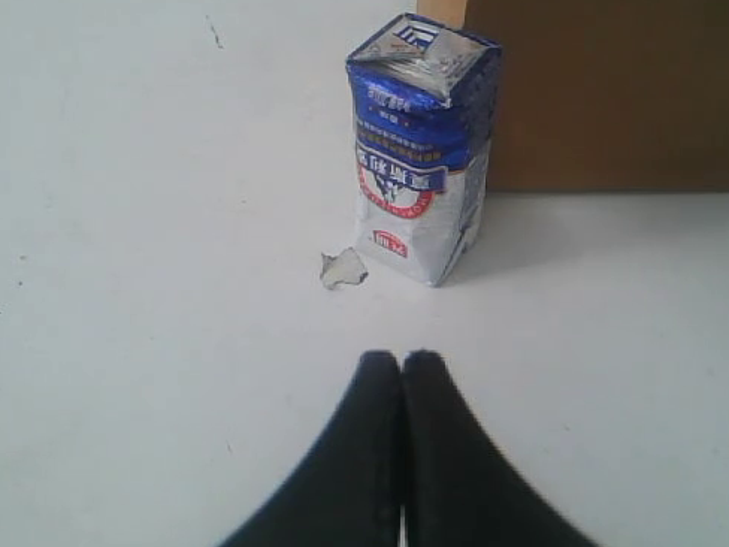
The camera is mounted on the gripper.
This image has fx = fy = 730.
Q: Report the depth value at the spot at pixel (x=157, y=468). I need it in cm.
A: I'd estimate 26.1 centimetres.
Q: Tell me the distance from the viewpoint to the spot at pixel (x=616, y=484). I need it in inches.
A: Depth: 10.1 inches.
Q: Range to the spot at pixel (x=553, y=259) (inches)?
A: Depth: 13.0 inches.
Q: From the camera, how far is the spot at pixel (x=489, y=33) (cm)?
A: Estimated at 28.3 centimetres.
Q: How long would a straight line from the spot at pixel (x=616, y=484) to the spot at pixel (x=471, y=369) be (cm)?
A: Straight line: 6.5 centimetres.
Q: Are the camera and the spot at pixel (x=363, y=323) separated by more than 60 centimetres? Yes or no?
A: No.
